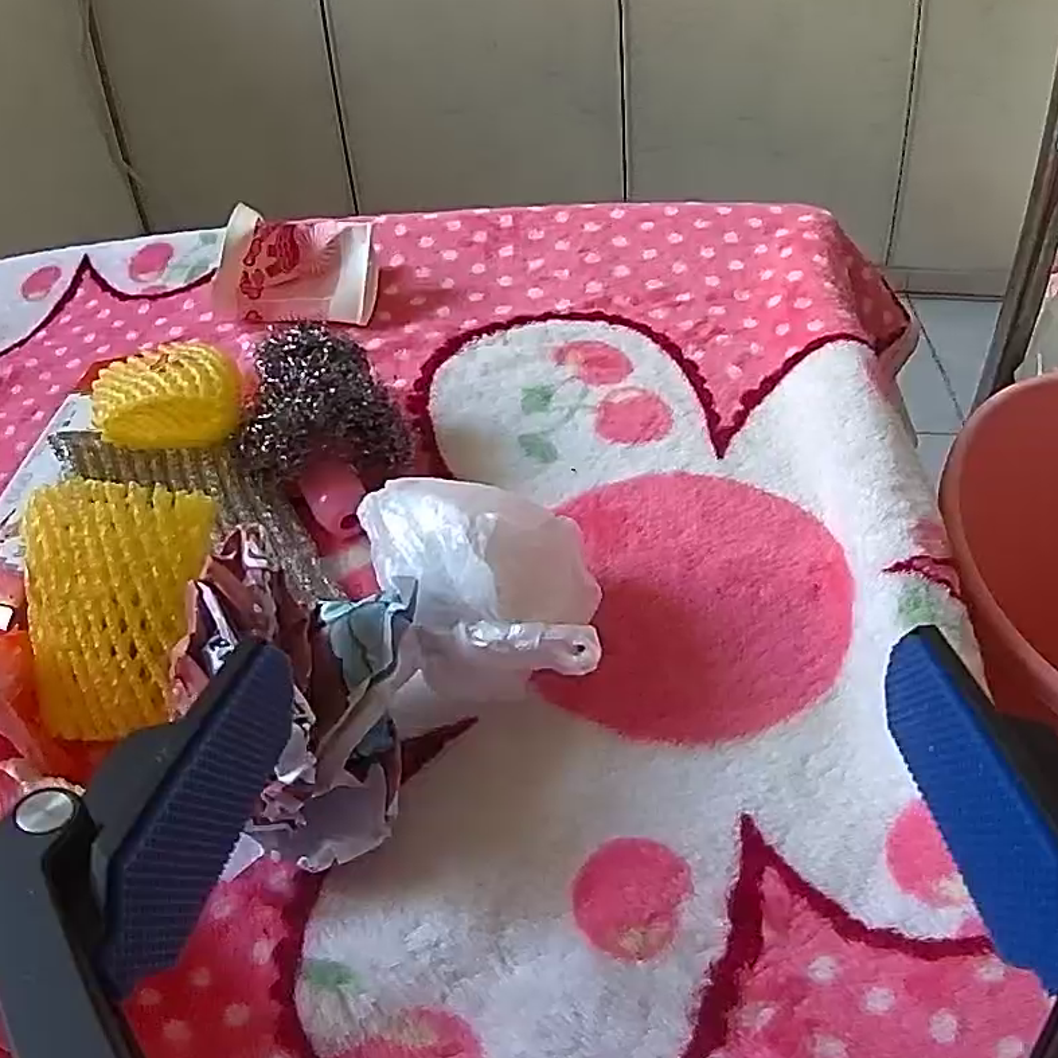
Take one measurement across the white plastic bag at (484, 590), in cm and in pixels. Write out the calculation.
True span: about 6.0 cm
Edge pixels: (465, 483), (505, 698)
Span in pixels = sqrt((505 - 465)^2 + (698 - 483)^2) = 219 px
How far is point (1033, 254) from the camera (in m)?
0.651
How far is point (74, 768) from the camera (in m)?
0.192
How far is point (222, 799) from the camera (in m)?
0.087
